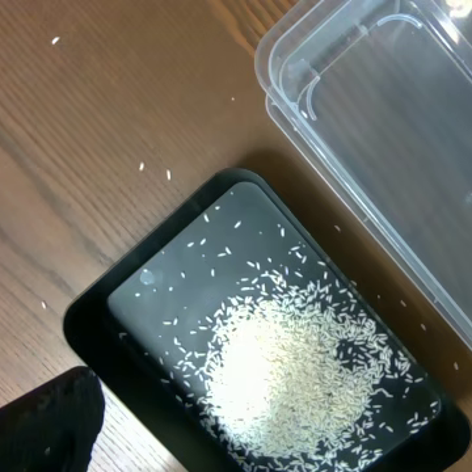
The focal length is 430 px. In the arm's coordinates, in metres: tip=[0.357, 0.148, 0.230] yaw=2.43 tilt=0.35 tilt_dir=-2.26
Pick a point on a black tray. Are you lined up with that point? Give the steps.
Black tray: pixel (102, 342)
Where the gripper would land: (292, 246)
Gap right in the image ≈ -0.152 m
Gap up in the image ≈ -0.078 m
Image right, in the arm's axes = (cos(yaw), sin(yaw)) = (cos(2.43), sin(2.43)) = (-0.757, 0.653)
Image up, in the arm's axes = (-sin(yaw), cos(yaw)) = (-0.653, -0.757)
Move = gap right · image right + gap up · image up = -0.152 · (-0.757, 0.653) + (-0.078) · (-0.653, -0.757) = (0.166, -0.040) m
Goal = tip + move = (0.357, 0.148) + (0.166, -0.040) = (0.523, 0.108) m
Length of the move = √(0.166² + (-0.040)²) = 0.171 m
Lined up (within 0.02 m)? 0.171 ≥ 0.02, so no
